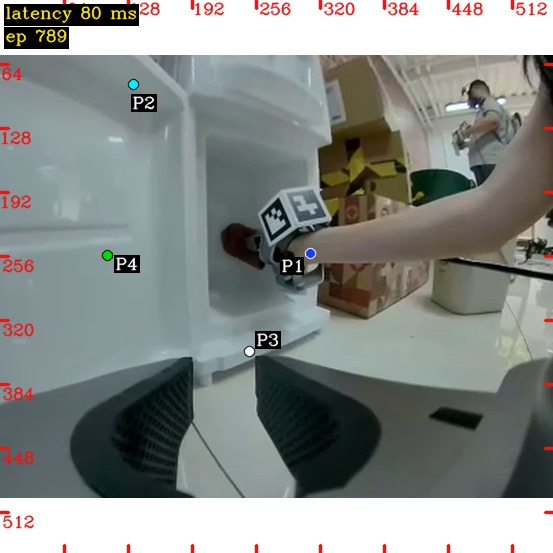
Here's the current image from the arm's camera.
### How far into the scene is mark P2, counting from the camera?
11.4 centimetres

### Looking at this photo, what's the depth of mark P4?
14.5 centimetres

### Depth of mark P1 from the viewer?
30.9 centimetres

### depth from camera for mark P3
31.1 centimetres

